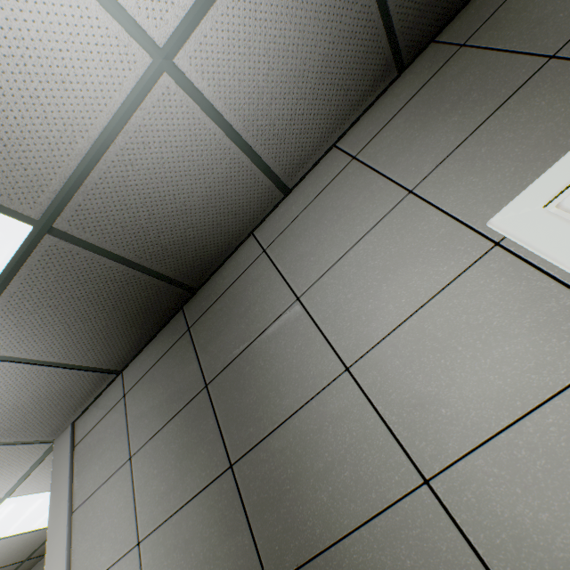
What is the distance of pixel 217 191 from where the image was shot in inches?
68.5

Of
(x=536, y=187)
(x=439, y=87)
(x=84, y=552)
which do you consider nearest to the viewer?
(x=536, y=187)

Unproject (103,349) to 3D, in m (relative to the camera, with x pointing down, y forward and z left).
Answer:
(0.49, 2.14, 1.36)

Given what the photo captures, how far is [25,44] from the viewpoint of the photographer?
105 cm

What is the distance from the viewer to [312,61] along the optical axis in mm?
1507

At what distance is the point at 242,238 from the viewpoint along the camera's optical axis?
2.05 meters

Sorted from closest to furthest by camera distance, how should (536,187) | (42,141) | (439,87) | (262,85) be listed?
(536,187) < (42,141) < (262,85) < (439,87)

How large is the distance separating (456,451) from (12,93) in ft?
6.99

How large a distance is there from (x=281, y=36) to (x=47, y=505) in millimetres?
4978

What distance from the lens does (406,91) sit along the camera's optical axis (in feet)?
5.65

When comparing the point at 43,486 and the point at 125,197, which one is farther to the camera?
the point at 43,486

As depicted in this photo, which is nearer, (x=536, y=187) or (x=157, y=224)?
(x=536, y=187)

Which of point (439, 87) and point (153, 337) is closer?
point (439, 87)

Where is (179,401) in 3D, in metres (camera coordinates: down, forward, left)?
(0.77, 1.89, 0.70)

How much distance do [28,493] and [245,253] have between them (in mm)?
3474

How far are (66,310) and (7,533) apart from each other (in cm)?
358

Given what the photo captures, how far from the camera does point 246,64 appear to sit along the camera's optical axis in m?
1.39

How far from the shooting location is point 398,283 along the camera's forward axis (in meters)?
1.33

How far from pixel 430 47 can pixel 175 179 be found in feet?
5.67

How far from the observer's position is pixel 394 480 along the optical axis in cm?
107

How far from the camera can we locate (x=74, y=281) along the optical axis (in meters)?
1.71

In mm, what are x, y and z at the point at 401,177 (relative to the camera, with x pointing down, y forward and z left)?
(-574, 1525, -622)

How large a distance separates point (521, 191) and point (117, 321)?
7.96 ft
